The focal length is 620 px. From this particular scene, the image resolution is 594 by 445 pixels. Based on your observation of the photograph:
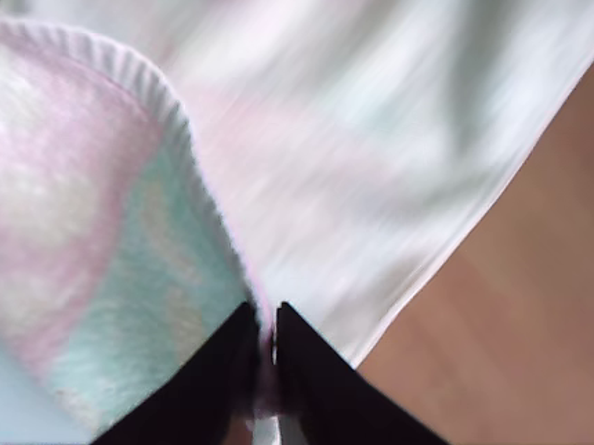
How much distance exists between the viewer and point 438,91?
0.249 m

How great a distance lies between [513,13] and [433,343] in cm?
13.1

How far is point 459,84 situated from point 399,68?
0.024m

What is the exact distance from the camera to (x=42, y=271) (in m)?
0.176

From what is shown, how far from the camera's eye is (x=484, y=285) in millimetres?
245

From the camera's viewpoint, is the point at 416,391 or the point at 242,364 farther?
the point at 416,391

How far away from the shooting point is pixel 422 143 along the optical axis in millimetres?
251

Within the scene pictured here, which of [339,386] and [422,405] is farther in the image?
[422,405]

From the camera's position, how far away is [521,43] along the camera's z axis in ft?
0.795

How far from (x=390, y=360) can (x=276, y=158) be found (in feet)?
0.309

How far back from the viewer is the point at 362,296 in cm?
25.6

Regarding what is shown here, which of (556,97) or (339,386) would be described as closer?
(339,386)

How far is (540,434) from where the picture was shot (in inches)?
9.42

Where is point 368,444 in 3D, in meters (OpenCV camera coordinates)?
(0.009, 0.027, 0.080)

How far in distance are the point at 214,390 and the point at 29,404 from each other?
0.759 ft

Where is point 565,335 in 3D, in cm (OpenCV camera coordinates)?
(9.7, 4.1, 23.8)

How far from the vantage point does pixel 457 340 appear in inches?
9.73
